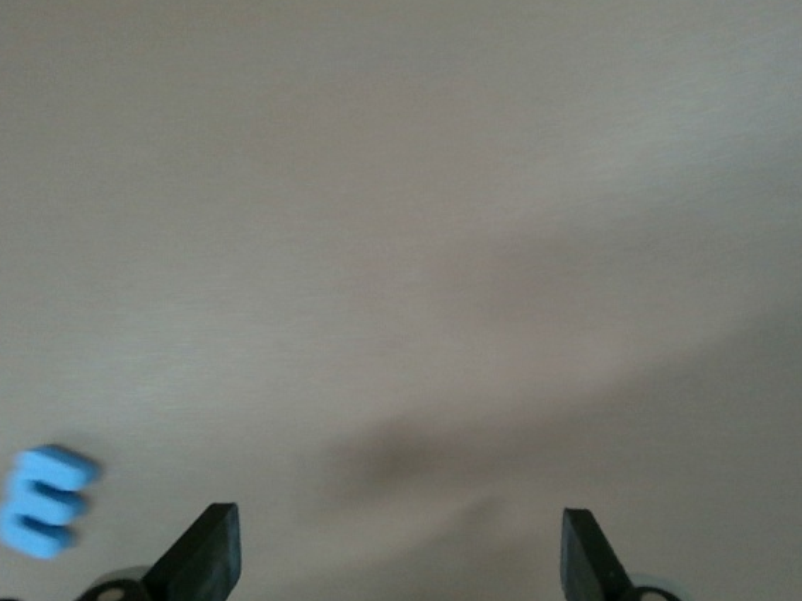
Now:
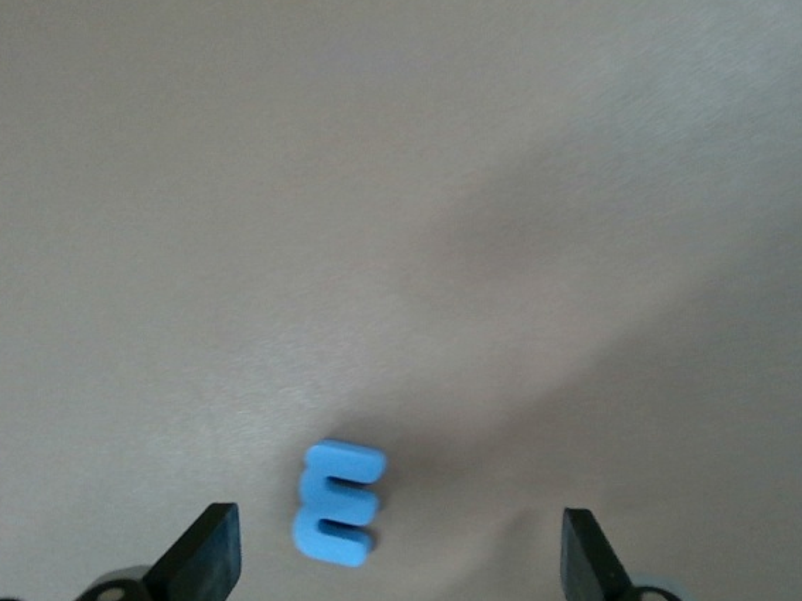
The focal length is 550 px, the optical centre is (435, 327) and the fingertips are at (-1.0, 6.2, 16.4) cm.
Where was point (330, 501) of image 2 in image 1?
[30, 499]
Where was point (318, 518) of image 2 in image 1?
[18, 512]
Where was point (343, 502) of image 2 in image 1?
[41, 501]
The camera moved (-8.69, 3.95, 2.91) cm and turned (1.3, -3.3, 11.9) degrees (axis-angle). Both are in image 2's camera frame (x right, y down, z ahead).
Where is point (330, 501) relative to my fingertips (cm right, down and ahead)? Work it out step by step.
Same point in image 1: (30, 499)
Lens distortion: small
Corrected for the turn = (30, 499) rotated by (-1.3, 3.3, -11.9) degrees = (117, 581)
Parallax in x = 117 − 330 = -213 px
Pixels from centre = 117 − 435 = -318 px
Depth = (focal length × move right − pixels from centre × move ahead) / parallax = (550 × (-8.69) − (-318) × 2.91) / (-213) = (-4779.5 − (-925.38)) / (-213) = -3854.12 / (-213) = 18.1 cm
Right of the camera = (x − centre x) × depth / focal length = (330 − 435) × 18.1 / 550 = -3.5 cm
Down from the camera = (y − centre y) × depth / focal length = (501 − 327) × 18.1 / 550 = 5.7 cm
Offset = (right, down, depth) − fingertips = (-3.5, 5.7, 18.1) − (-1.0, 6.2, 16.4) = (-2.5, -0.5, 1.7) cm
Is that point where the fingertips would close? no
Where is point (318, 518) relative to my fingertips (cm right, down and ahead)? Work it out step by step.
Same point in image 1: (18, 512)
Lens distortion: small
Corrected for the turn = (18, 512) rotated by (-1.3, 3.3, -11.9) degrees = (108, 595)
Parallax in x = 108 − 318 = -210 px
Pixels from centre = 108 − 435 = -327 px
Depth = (focal length × move right − pixels from centre × move ahead) / parallax = (550 × (-8.69) − (-327) × 2.91) / (-210) = (-4779.5 − (-951.57)) / (-210) = -3827.93 / (-210) = 18.2 cm
Right of the camera = (x − centre x) × depth / focal length = (318 − 435) × 18.2 / 550 = -3.9 cm
Down from the camera = (y − centre y) × depth / focal length = (518 − 327) × 18.2 / 550 = 6.3 cm
Offset = (right, down, depth) − fingertips = (-3.9, 6.3, 18.2) − (-1.0, 6.2, 16.4) = (-2.9, 0.1, 1.8) cm
Is that point where the fingertips would close? no
